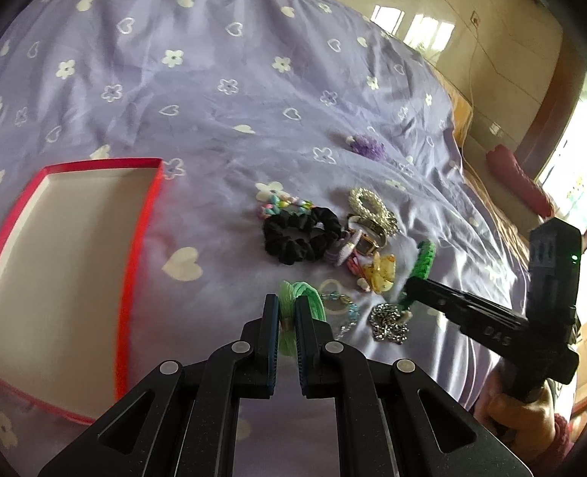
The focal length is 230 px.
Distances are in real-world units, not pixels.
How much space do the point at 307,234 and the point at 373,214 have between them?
0.391 ft

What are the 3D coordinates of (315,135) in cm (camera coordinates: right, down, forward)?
(4.5, -20.4, 42.9)

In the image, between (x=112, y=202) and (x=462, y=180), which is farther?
(x=462, y=180)

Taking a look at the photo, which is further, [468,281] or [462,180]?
[462,180]

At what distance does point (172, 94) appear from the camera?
34.4cm

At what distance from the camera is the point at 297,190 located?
0.304 meters

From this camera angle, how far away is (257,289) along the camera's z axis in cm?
20.0

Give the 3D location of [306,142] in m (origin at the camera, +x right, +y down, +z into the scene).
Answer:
(0.024, -0.169, 0.389)

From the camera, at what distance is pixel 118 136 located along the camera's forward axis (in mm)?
277

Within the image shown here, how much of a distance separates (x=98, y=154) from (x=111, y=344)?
300 mm

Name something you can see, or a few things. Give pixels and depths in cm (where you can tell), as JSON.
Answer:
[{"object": "pale green elastic hair tie", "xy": [296, 293]}, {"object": "black fabric scrunchie", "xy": [300, 236], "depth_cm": 23.8}, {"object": "lilac flowered bedspread", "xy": [183, 107], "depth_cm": 33.9}, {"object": "shallow red-rimmed cardboard box", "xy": [139, 236], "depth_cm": 18.4}, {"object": "silver metal chain", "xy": [389, 325]}]

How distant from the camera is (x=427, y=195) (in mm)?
437

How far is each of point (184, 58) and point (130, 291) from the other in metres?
0.454

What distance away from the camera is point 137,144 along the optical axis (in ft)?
0.925

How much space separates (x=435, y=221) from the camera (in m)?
0.367

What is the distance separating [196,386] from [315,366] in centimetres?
4.2

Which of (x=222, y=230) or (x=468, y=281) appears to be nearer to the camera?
(x=222, y=230)

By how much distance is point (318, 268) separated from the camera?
0.234m
